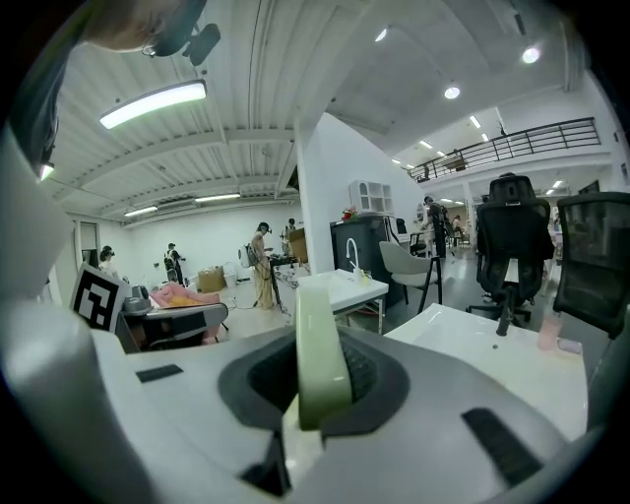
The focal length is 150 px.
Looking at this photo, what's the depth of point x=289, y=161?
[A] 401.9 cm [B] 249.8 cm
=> B
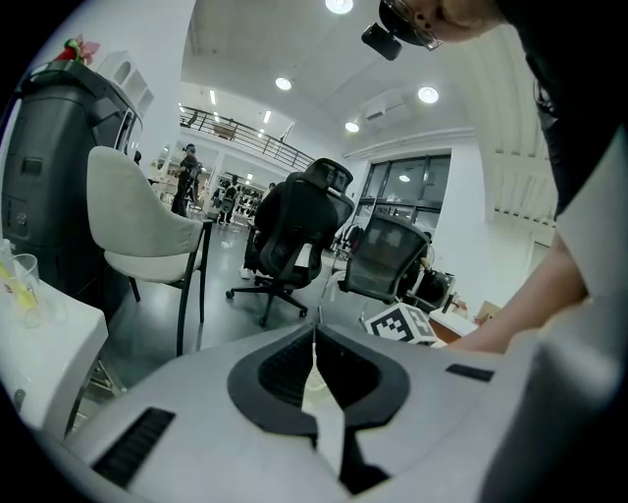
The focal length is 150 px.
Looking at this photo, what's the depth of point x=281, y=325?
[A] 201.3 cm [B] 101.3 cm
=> B
